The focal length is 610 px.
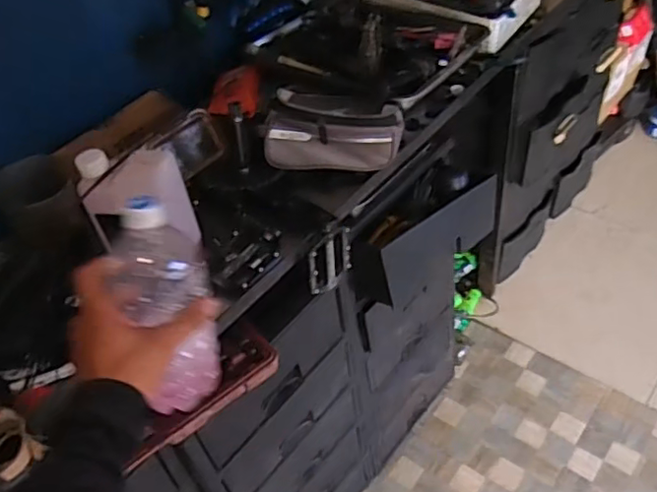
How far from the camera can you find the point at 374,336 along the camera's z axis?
119.4cm

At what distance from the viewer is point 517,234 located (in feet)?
5.60

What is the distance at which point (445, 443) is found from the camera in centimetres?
151.0

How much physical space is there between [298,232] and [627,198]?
63.51 inches

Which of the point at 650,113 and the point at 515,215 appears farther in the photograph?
the point at 650,113

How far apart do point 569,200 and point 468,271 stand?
0.49 metres

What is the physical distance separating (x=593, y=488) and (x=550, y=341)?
42.0 centimetres

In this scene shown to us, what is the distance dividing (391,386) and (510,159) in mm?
602

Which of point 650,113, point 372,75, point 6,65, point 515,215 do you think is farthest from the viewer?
point 650,113

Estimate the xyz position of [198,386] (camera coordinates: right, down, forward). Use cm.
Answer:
(-12.5, 13.5, 58.2)

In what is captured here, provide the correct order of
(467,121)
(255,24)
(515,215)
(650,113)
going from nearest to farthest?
(255,24) → (467,121) → (515,215) → (650,113)

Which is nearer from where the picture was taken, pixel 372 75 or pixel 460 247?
pixel 372 75

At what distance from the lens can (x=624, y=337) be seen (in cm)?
168.6

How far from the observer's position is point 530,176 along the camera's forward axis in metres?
1.53

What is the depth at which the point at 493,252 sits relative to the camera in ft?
5.55

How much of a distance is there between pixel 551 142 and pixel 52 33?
112.5 cm

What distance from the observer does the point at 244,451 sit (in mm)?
953

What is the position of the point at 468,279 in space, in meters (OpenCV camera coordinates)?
(0.412, 0.100, 1.786)

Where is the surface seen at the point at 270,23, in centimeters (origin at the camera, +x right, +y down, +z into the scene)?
(-11.2, -43.0, 116.9)

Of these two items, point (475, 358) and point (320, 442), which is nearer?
point (320, 442)

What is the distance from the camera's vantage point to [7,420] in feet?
2.14

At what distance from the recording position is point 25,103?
86.6 centimetres

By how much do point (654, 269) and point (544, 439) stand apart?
733 millimetres
